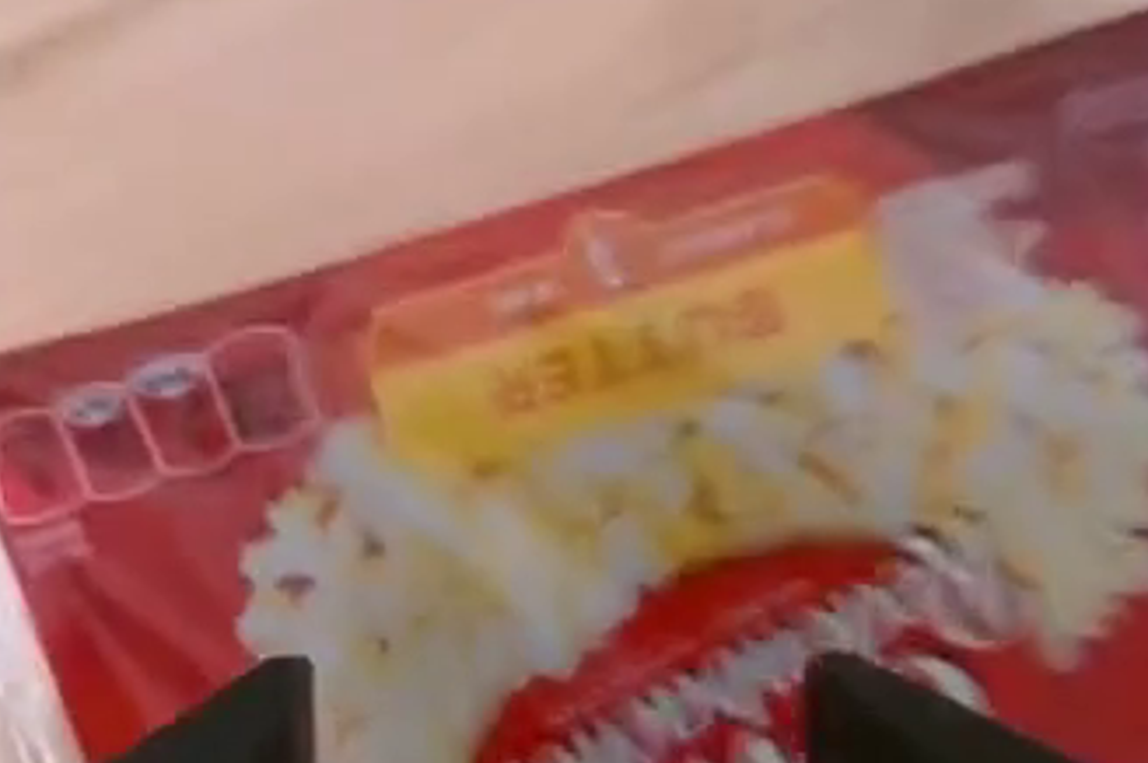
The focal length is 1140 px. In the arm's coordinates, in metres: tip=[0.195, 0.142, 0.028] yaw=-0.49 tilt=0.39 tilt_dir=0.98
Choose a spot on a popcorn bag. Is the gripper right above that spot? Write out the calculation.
Popcorn bag: at (582, 446)
Spot straight below the gripper: (545, 698)
Gap right in the image ≈ 0.005 m
Gap up in the image ≈ 0.029 m
Image right, in the arm's axes = (cos(yaw), sin(yaw)) = (cos(-0.49), sin(-0.49)) = (0.882, -0.471)
Image up, in the arm's axes = (-sin(yaw), cos(yaw)) = (0.471, 0.882)
Move = gap right × image right + gap up × image up = 0.005 × (0.882, -0.471) + 0.029 × (0.471, 0.882) = (0.018, 0.023) m
Goal = tip + move = (0.195, 0.142) + (0.018, 0.023) = (0.213, 0.165) m
Length of the move = √(0.018² + 0.023²) = 0.029 m
Lined up (within 0.02 m)? 0.029 ≥ 0.02, so no
